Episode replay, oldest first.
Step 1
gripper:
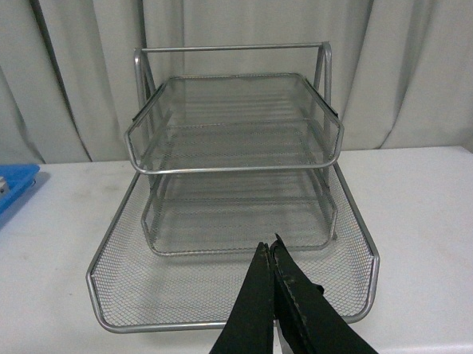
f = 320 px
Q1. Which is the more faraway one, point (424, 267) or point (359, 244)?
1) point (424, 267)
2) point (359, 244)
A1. 1) point (424, 267)

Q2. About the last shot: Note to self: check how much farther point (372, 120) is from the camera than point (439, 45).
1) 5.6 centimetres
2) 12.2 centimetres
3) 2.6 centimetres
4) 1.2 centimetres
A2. 2) 12.2 centimetres

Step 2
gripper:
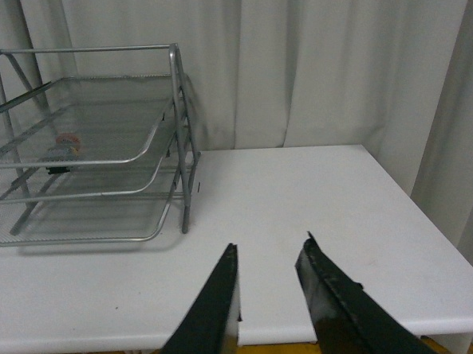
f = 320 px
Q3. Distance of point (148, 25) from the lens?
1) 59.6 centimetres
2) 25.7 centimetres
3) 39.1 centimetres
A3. 1) 59.6 centimetres

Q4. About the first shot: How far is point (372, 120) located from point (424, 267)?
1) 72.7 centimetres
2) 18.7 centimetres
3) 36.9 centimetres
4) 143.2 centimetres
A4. 3) 36.9 centimetres

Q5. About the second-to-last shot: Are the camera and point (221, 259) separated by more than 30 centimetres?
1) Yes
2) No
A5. 1) Yes

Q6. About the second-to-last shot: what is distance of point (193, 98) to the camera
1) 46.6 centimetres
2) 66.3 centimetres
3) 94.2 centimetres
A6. 2) 66.3 centimetres

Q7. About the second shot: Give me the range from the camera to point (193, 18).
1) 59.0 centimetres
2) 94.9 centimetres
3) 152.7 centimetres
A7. 1) 59.0 centimetres

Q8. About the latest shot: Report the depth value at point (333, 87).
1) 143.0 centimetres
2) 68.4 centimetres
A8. 2) 68.4 centimetres

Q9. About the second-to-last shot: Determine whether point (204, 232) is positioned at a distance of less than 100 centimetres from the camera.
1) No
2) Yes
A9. 2) Yes

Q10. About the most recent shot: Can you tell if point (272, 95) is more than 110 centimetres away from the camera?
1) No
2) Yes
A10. 1) No

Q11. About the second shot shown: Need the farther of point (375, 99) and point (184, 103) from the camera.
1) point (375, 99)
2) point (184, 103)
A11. 1) point (375, 99)

